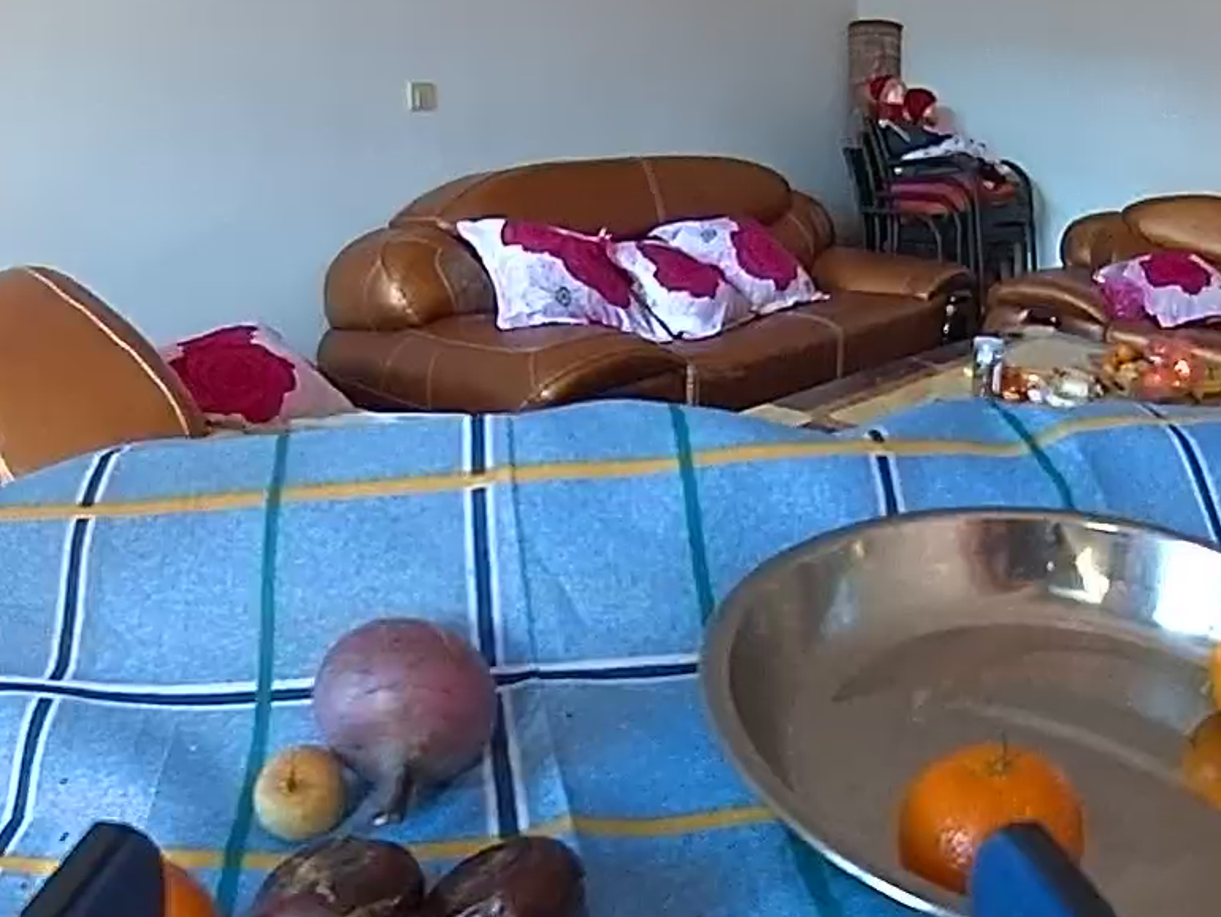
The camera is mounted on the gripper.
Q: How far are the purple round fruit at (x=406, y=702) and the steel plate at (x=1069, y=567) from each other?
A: 253 mm.
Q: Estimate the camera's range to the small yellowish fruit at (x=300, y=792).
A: 252 mm.
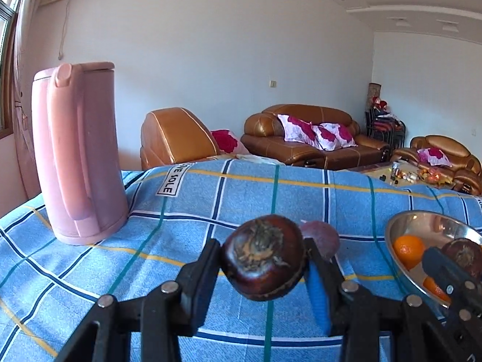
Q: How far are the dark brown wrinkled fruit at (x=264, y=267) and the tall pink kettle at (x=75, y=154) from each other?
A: 190 mm.
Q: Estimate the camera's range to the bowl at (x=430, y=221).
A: 293 mm.
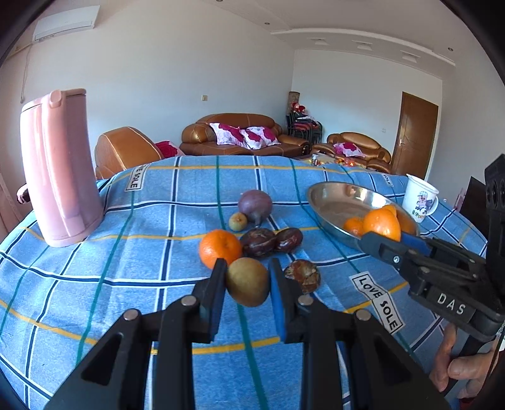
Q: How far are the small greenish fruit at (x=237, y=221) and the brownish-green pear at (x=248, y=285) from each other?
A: 172 mm.
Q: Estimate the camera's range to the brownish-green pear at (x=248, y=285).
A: 101 mm.
